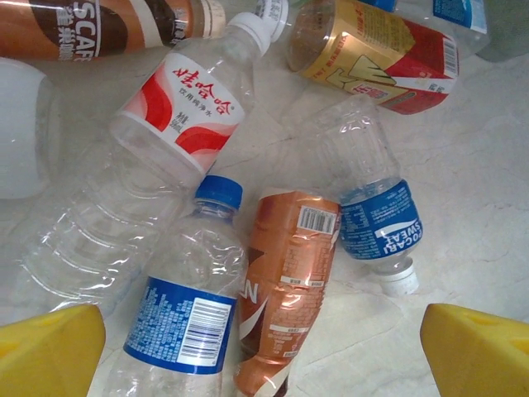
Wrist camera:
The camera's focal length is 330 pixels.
<question>On which side of the gripper does the crushed brown bottle located at [289, 277] appear in the picture, right or left?</question>
<answer>right</answer>
<question>in this photo, which way does the crushed brown bottle located at [289, 277] have to slide to end up at the blue-capped bottle located at [194, 302]: right or left?</question>
<answer>left</answer>
